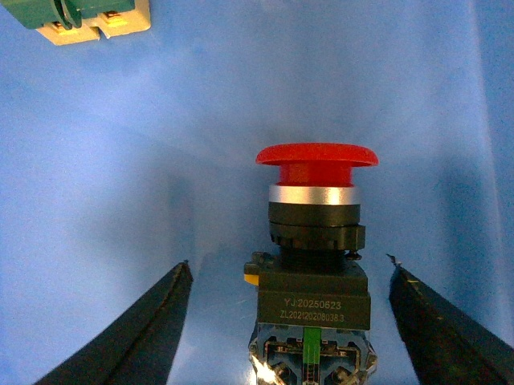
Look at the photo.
Relative to where the gripper currently aims, the button seen at column 315, row 233 lies 0.3 inches right and 0.6 inches up.
The camera sees the button seen at column 315, row 233 at a depth of 3.6 inches.
